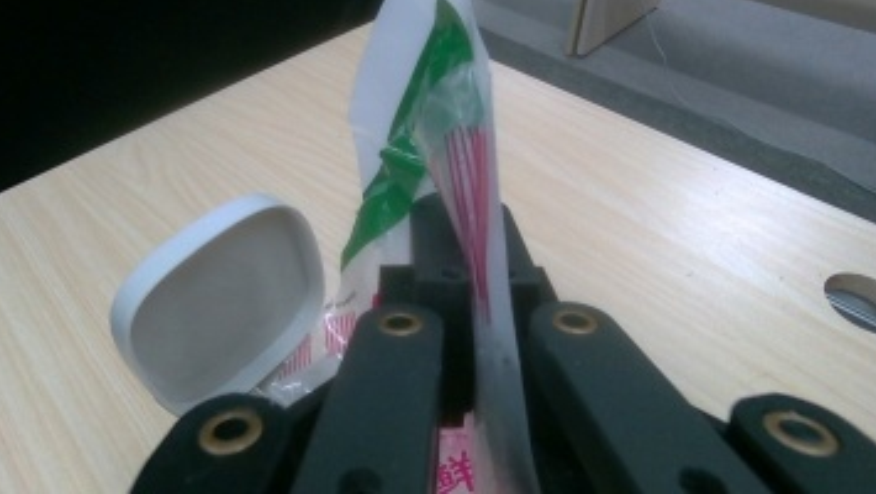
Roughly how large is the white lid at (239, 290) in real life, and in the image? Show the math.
True size ≈ 7.3 cm
Edge pixels: (134, 371), (311, 237)
Apparent size = √((311 - 134)² + (371 - 237)²) = 222 px
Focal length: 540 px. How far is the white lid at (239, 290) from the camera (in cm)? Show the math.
Depth = focal length · true size / apparent size = 540 · 7.3 / 222 = 17.8 cm
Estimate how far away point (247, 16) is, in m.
0.747
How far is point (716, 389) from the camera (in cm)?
31.0
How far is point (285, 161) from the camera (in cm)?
46.6
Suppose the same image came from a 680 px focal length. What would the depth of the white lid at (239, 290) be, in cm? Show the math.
Depth = focal length · true size / apparent size = 680 · 7.3 / 222 = 22.4 cm
